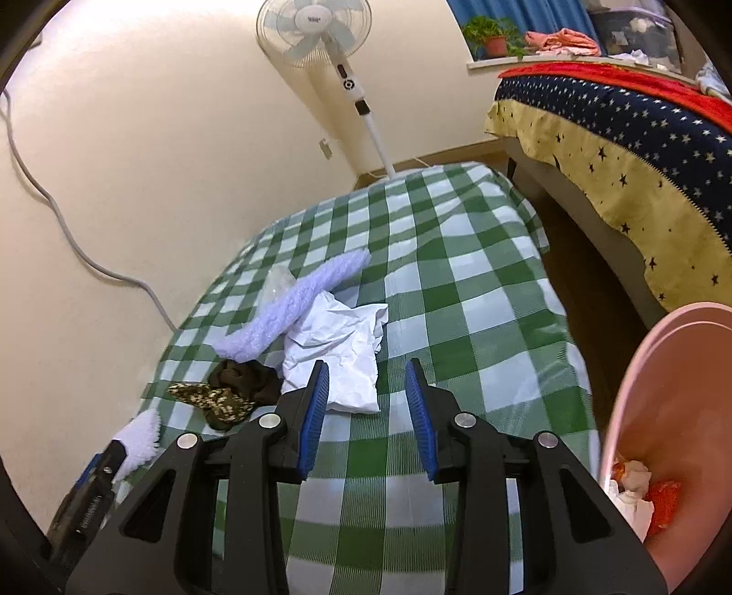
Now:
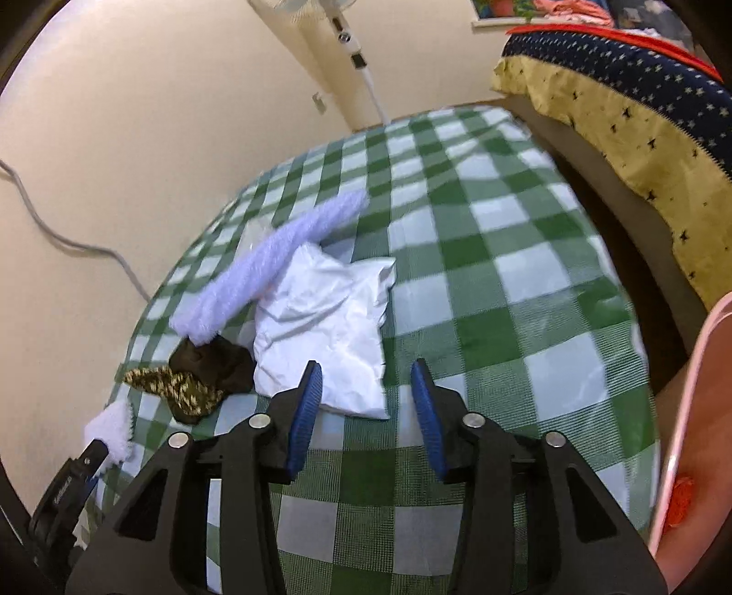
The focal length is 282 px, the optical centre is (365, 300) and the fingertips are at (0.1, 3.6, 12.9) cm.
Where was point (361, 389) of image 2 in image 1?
[361, 391]
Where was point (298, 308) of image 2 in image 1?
[317, 338]
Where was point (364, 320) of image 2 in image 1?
[365, 345]
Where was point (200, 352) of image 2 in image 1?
[240, 370]
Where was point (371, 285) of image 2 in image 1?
[370, 320]
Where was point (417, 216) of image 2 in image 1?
[407, 269]
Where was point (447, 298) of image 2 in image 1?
[426, 331]
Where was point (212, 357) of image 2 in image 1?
[249, 375]
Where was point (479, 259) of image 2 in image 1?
[452, 302]
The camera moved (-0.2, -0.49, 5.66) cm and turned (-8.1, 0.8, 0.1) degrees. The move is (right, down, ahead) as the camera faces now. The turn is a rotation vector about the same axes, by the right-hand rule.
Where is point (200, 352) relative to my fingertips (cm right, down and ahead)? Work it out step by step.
Same point in image 1: (240, 370)
Lens distortion: too large to triangulate
Depth ≈ 14.4 cm
Right of the camera ≈ -9.8 cm
Down from the camera ≈ 3.1 cm
Offset = (right, down, depth) - fingertips = (-9.8, 3.1, 14.4) - (0.1, 3.6, 12.9) = (-9.9, -0.5, 1.5) cm
If I closed now, would that point be between the fingertips? no
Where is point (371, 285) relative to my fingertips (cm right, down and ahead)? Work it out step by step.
Same point in image 1: (370, 320)
Lens distortion: small
Without the rotation = (370, 320) rotated by (8.1, -0.8, -0.1) degrees = (366, 280)
Shift in x = 366 - 371 = -5 px, too small to triangulate
Depth ≈ 14.4 cm
Right of the camera = (x - centre x) * depth / focal length = (371 - 365) * 14.4 / 282 = 0.3 cm
Down from the camera = (y - centre y) * depth / focal length = (285 - 300) * 14.4 / 282 = -0.8 cm
Offset = (right, down, depth) - fingertips = (0.3, -0.8, 14.4) - (0.1, 3.6, 12.9) = (0.2, -4.4, 1.5) cm
If I closed now, would that point be between the fingertips? no
